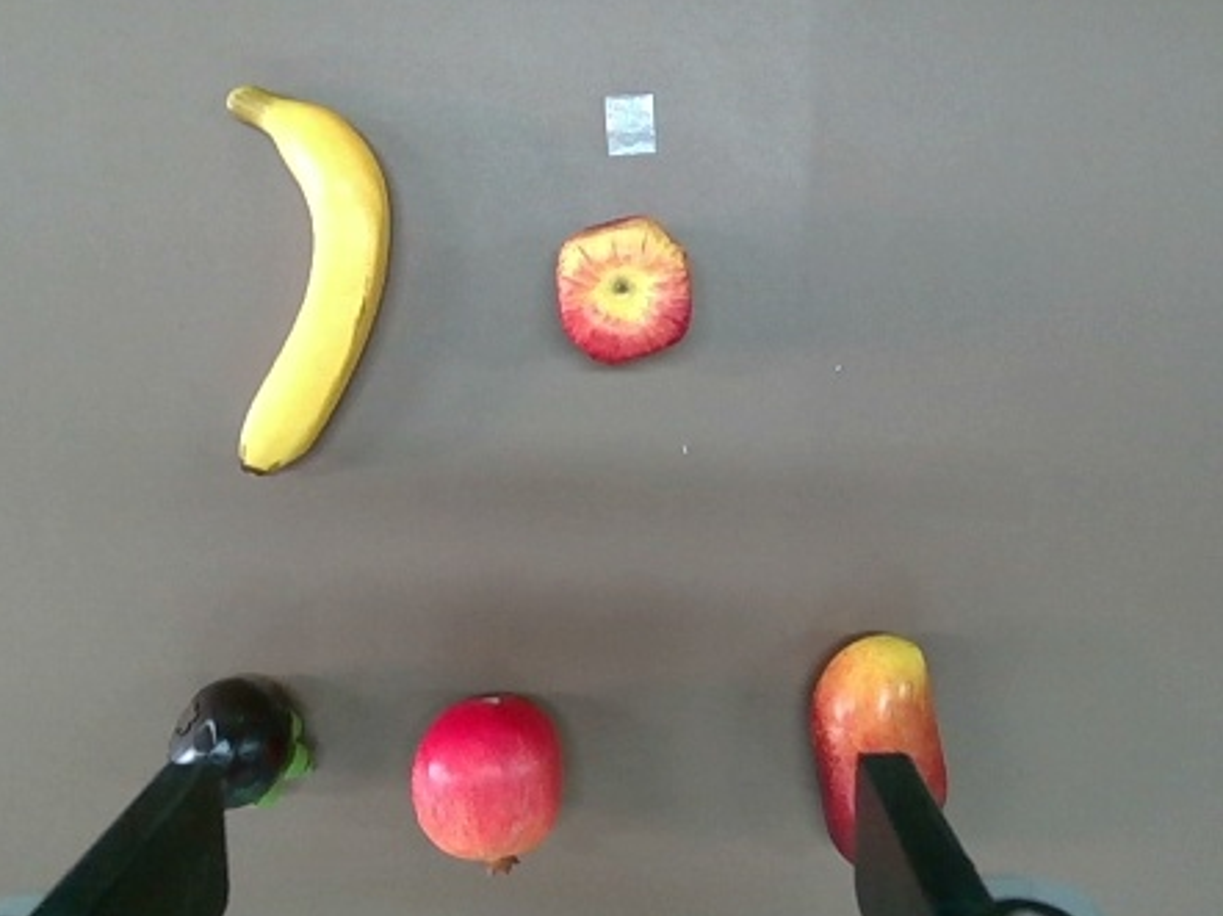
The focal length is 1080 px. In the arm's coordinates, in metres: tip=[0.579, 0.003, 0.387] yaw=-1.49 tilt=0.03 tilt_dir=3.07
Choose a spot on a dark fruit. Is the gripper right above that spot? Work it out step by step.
Dark fruit: pixel (242, 740)
Spot straight below the gripper: (599, 405)
Gap right in the image ≈ -0.178 m
Gap up in the image ≈ -0.154 m
Image right, in the arm's axes = (cos(yaw), sin(yaw)) = (cos(-1.49), sin(-1.49)) = (0.081, -0.997)
Image up, in the arm's axes = (-sin(yaw), cos(yaw)) = (0.997, 0.081)
Move = gap right × image right + gap up × image up = -0.178 × (0.081, -0.997) + (-0.154) × (0.997, 0.081) = (-0.168, 0.165) m
Target = tip + move = (0.579, 0.003) + (-0.168, 0.165) = (0.411, 0.168) m
Distance to move = √((-0.168)² + 0.165²) = 0.235 m
Lined up (within 0.02 m)? 0.235 ≥ 0.02, so no
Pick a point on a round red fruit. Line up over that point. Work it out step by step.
Round red fruit: pixel (488, 776)
Spot straight below the gripper: (599, 405)
Gap right in the image ≈ -0.056 m
Gap up in the image ≈ -0.169 m
Image right, in the arm's axes = (cos(yaw), sin(yaw)) = (cos(-1.49), sin(-1.49)) = (0.081, -0.997)
Image up, in the arm's axes = (-sin(yaw), cos(yaw)) = (0.997, 0.081)
Move = gap right × image right + gap up × image up = -0.056 × (0.081, -0.997) + (-0.169) × (0.997, 0.081) = (-0.173, 0.042) m
Target = tip + move = (0.579, 0.003) + (-0.173, 0.042) = (0.406, 0.045) m
Distance to move = √((-0.173)² + 0.042²) = 0.178 m
Already lined up (within 0.02 m)? 0.178 ≥ 0.02, so no
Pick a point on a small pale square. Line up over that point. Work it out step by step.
Small pale square: pixel (632, 123)
Spot straight below the gripper: (599, 405)
Gap right in the image ≈ 0.020 m
Gap up in the image ≈ 0.143 m
Image right, in the arm's axes = (cos(yaw), sin(yaw)) = (cos(-1.49), sin(-1.49)) = (0.081, -0.997)
Image up, in the arm's axes = (-sin(yaw), cos(yaw)) = (0.997, 0.081)
Move = gap right × image right + gap up × image up = 0.020 × (0.081, -0.997) + 0.143 × (0.997, 0.081) = (0.144, -0.008) m
Target = tip + move = (0.579, 0.003) + (0.144, -0.008) = (0.723, -0.005) m
Distance to move = √(0.144² + (-0.008)²) = 0.144 m
Already lined up (within 0.02 m)? 0.144 ≥ 0.02, so no
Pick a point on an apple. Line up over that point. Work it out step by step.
Apple: pixel (626, 289)
Spot straight below the gripper: (599, 405)
Gap right in the image ≈ 0.015 m
Gap up in the image ≈ 0.062 m
Image right, in the arm's axes = (cos(yaw), sin(yaw)) = (cos(-1.49), sin(-1.49)) = (0.081, -0.997)
Image up, in the arm's axes = (-sin(yaw), cos(yaw)) = (0.997, 0.081)
Move = gap right × image right + gap up × image up = 0.015 × (0.081, -0.997) + 0.062 × (0.997, 0.081) = (0.063, -0.010) m
Target = tip + move = (0.579, 0.003) + (0.063, -0.010) = (0.642, -0.007) m
Distance to move = √(0.063² + (-0.010)²) = 0.064 m
Already lined up (within 0.02 m)? 0.064 ≥ 0.02, so no
